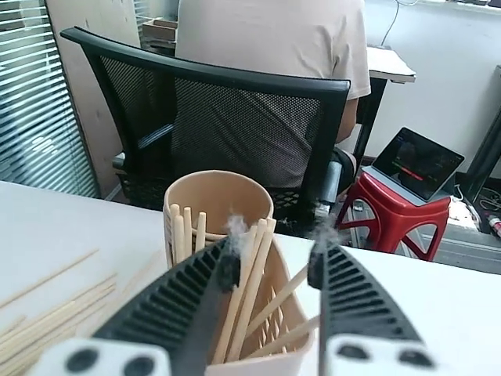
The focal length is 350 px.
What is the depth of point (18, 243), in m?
0.458
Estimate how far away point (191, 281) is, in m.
0.106
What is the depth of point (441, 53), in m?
1.641
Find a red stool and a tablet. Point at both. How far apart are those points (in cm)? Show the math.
Red stool: pixel (387, 223), depth ≈ 113.8 cm
Tablet: pixel (419, 164), depth ≈ 116.7 cm
Offset across the image ≈ 22.2 cm
Depth offset = 116.7 − 113.8 = 2.9 cm
Distance = √(offset across the image² + depth offset²) = √(22.2² + 2.9²) = 22.4 cm
